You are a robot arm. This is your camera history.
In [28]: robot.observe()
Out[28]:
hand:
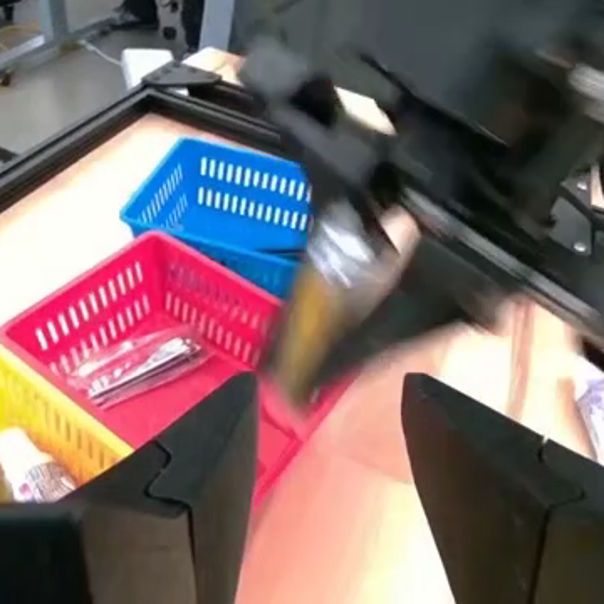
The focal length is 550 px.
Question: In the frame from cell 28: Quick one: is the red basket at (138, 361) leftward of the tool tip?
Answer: Yes

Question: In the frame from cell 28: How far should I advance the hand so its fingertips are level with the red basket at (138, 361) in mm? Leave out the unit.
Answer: 189

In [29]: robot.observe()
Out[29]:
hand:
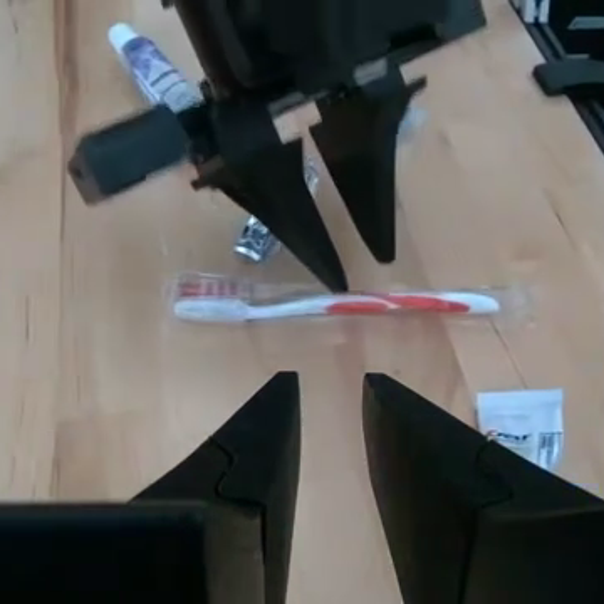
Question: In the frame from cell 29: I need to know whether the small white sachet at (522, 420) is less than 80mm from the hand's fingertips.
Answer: No

